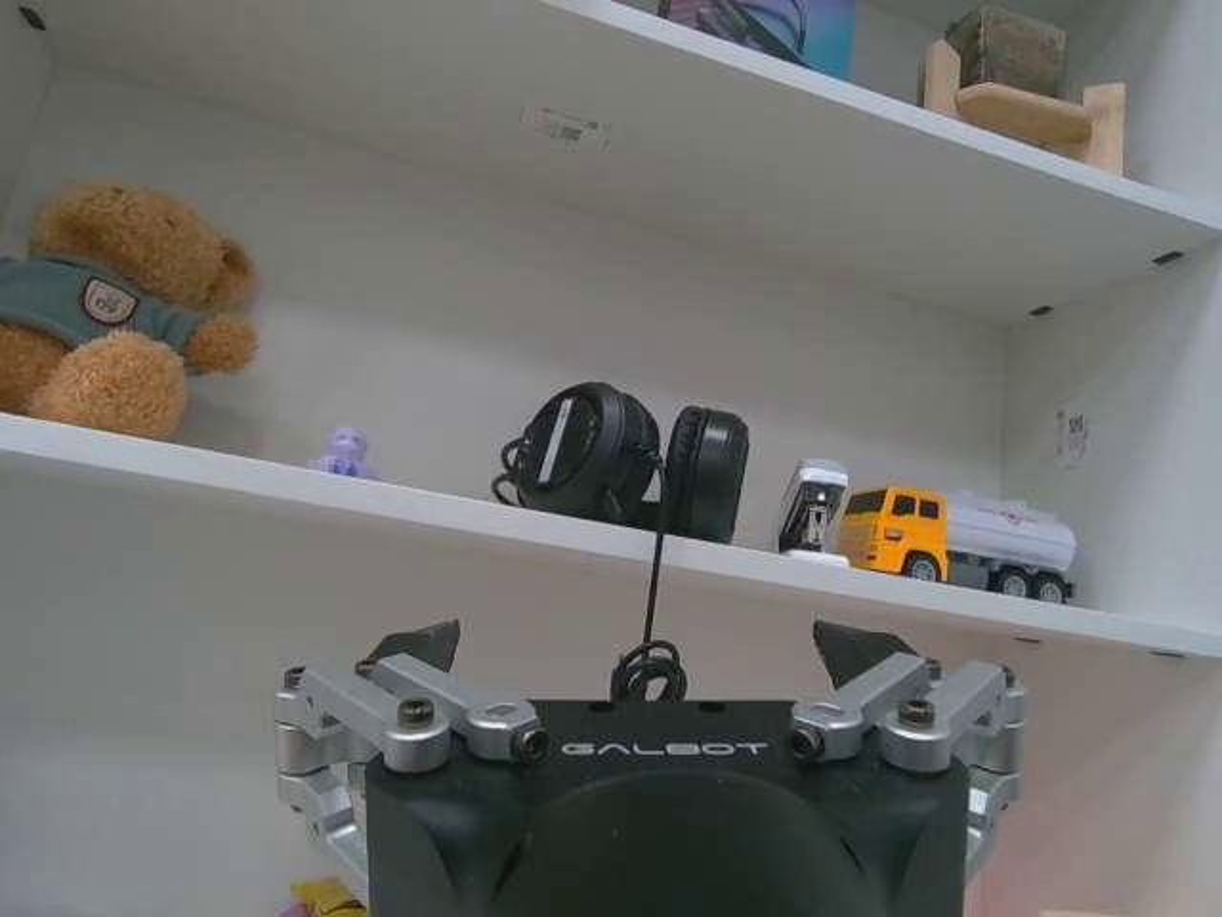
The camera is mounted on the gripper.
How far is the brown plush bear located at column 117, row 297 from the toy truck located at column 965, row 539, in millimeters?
667mm
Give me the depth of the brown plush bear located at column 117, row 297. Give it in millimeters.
509mm
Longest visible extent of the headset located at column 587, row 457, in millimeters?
148mm
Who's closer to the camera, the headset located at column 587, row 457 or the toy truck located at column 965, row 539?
The headset
